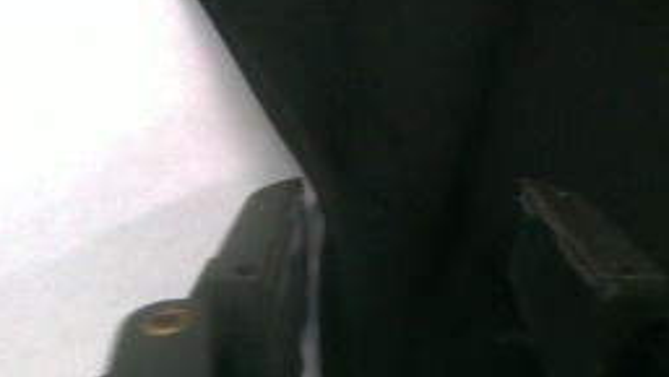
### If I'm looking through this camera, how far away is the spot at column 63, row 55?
12.2 cm

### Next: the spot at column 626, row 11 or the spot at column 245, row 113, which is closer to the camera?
The spot at column 245, row 113

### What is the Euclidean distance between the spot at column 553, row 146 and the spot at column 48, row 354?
10.7 cm

